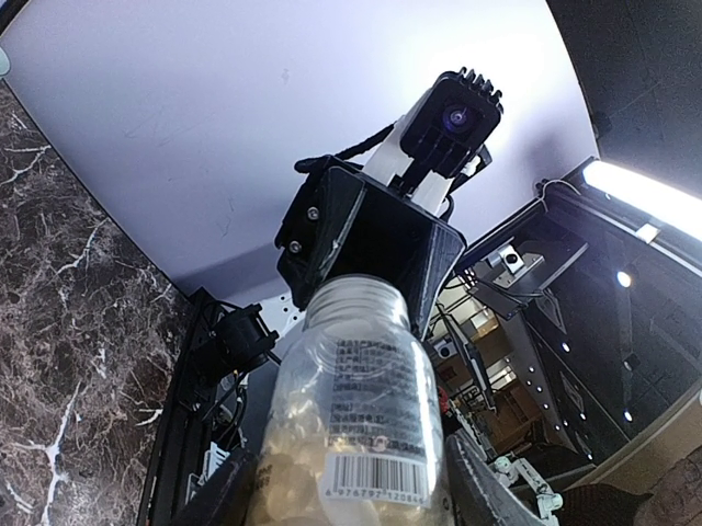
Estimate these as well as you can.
Operator: Pixel (244, 397) and pixel (606, 266): which is further from the camera?
Robot: pixel (606, 266)
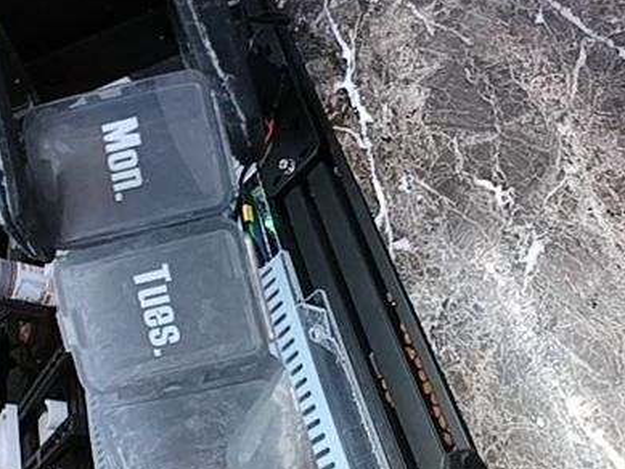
Operator: Pixel (619, 166) and pixel (135, 143): which is further from the camera?
Robot: pixel (619, 166)
